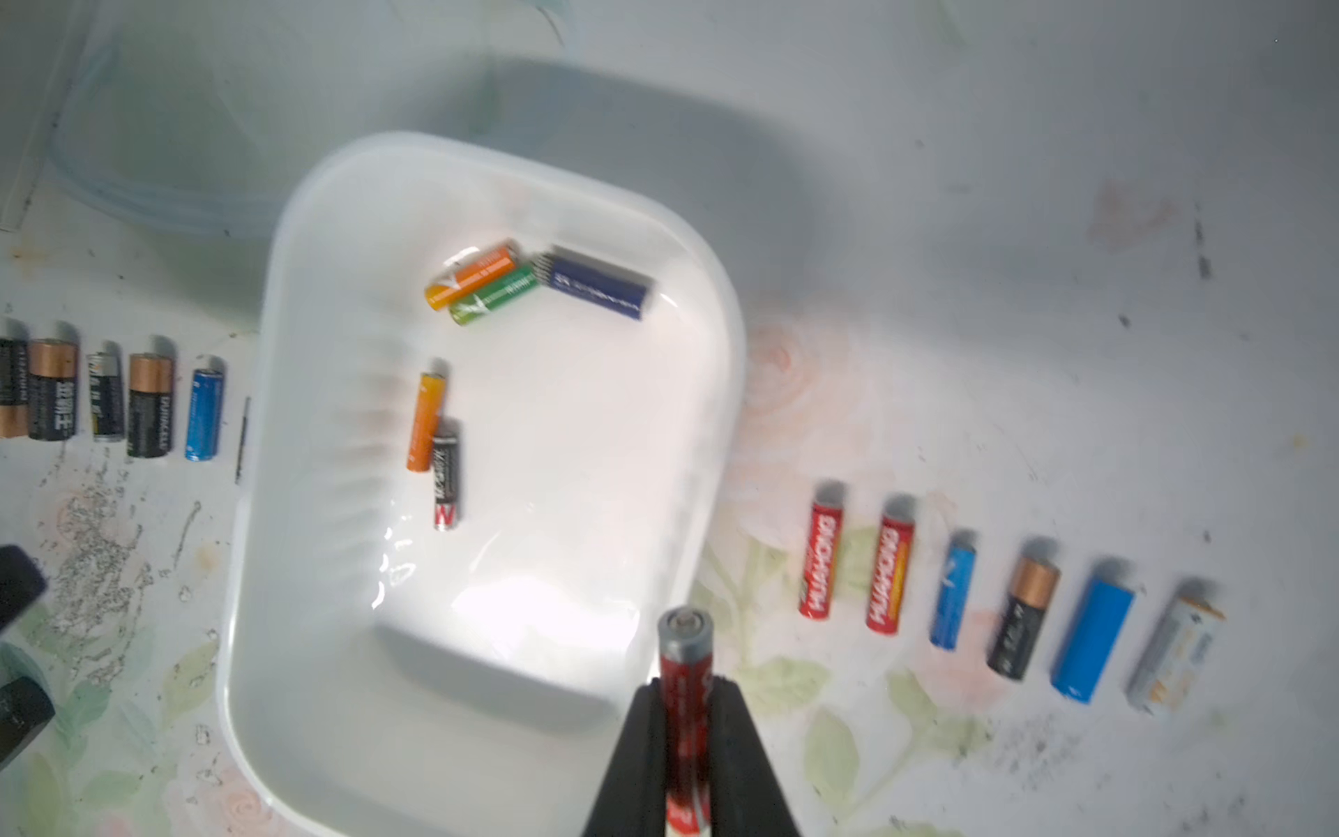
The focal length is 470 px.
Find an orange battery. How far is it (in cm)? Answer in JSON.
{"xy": [499, 259], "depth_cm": 20.4}
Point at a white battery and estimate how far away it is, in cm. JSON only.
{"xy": [1178, 649], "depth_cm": 19.1}
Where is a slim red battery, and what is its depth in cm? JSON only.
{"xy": [685, 626], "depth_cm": 8.4}
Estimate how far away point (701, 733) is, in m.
0.08
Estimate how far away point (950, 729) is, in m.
0.22
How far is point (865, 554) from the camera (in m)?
0.21
